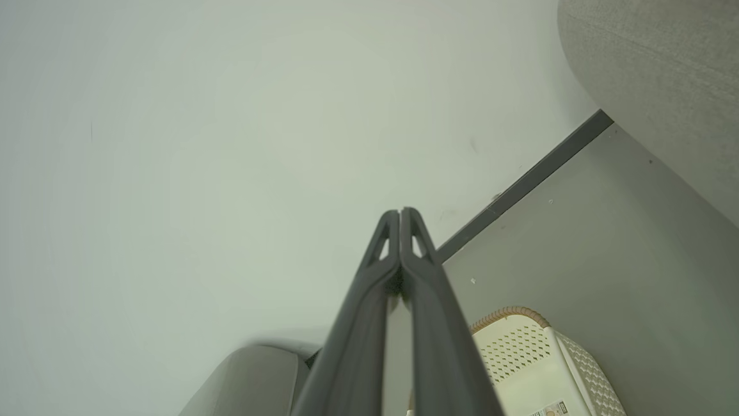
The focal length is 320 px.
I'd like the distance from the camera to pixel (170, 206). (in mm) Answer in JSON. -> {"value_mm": 727}
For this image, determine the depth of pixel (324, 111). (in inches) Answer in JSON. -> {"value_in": 22.2}
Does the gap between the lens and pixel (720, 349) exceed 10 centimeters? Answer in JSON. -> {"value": true}
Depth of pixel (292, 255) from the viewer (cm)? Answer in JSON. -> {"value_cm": 84.9}
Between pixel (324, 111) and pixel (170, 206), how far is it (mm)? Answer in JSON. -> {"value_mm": 439}
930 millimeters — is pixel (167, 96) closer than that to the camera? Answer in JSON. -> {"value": true}
